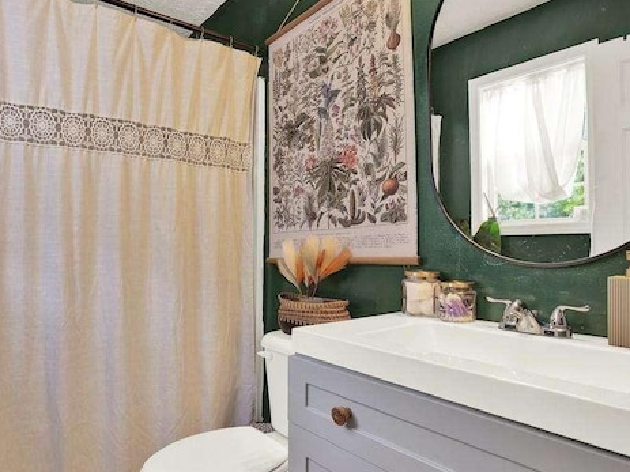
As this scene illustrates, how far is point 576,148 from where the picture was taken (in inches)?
41.7

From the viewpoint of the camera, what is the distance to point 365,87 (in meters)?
1.51

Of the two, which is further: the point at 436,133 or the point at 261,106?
the point at 261,106

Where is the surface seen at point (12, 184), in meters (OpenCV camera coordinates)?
(-1.07, -0.18, 1.34)

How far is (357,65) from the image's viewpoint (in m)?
1.54

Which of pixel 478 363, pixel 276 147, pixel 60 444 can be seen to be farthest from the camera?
pixel 276 147

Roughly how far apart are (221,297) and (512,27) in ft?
4.66

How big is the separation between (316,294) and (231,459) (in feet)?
2.31

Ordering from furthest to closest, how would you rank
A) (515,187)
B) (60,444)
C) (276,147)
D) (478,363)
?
(276,147) > (60,444) > (515,187) > (478,363)

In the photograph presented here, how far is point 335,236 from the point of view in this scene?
1.61 m

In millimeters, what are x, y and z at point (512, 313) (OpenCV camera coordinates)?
(496, 200, 1088)

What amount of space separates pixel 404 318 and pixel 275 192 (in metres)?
0.94

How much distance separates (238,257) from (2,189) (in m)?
0.96

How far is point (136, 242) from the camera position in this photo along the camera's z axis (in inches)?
62.9

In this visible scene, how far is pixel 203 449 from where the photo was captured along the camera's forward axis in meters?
1.32

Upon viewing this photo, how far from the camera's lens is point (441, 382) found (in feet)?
2.38

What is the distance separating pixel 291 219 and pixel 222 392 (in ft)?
2.76

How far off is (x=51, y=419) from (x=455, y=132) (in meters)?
1.70

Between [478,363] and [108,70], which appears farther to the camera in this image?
[108,70]

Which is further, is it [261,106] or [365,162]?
[261,106]

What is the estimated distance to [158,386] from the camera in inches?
63.9

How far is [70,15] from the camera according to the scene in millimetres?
1470

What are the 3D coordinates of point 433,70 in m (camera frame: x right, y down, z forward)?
(0.36, -0.51, 1.33)
